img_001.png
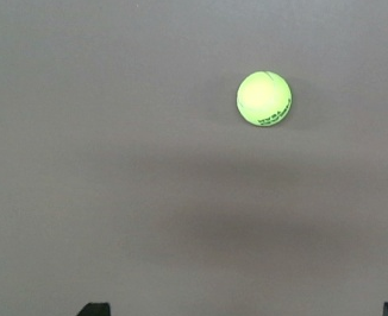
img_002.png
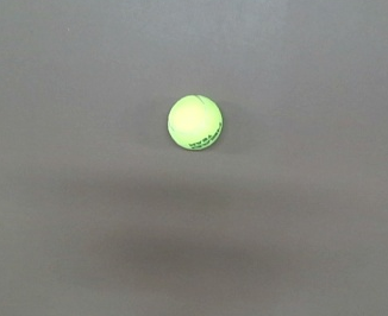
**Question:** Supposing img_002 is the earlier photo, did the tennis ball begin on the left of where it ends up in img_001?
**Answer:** Yes.

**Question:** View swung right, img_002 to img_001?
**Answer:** No.

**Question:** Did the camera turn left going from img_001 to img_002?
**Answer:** No.

